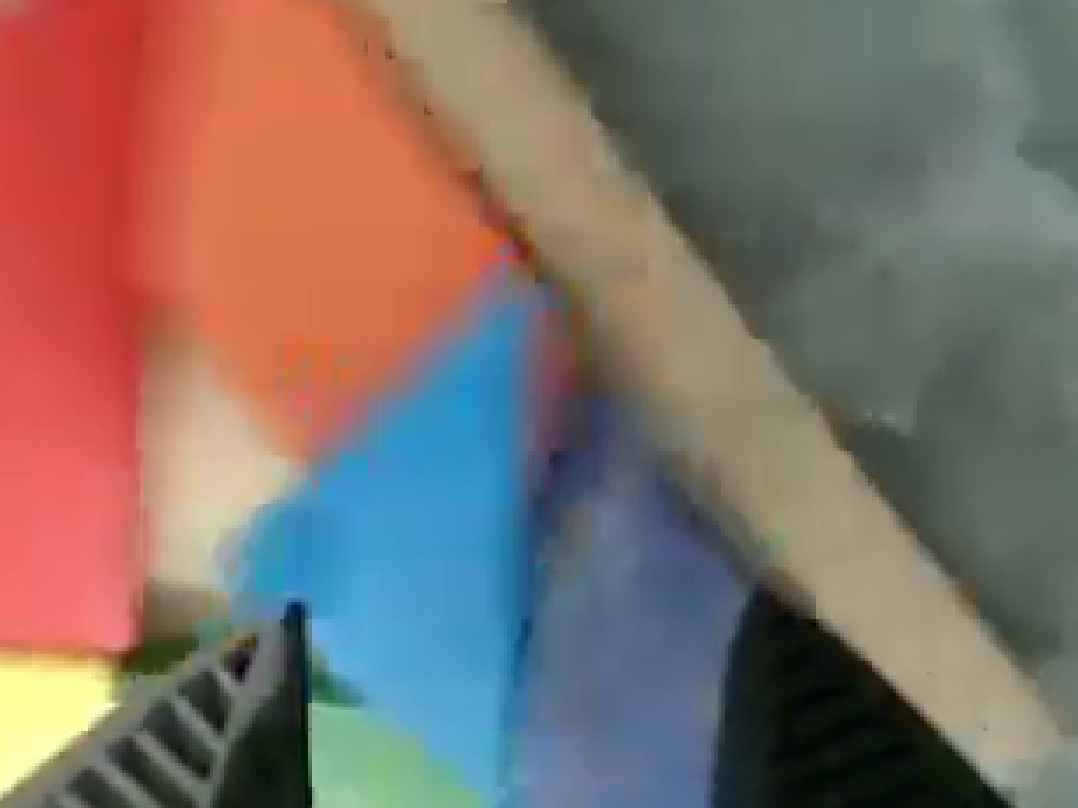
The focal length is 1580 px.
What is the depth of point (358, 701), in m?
0.146
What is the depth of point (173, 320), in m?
0.135
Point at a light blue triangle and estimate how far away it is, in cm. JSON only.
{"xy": [404, 536], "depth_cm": 14.1}
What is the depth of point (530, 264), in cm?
13.5
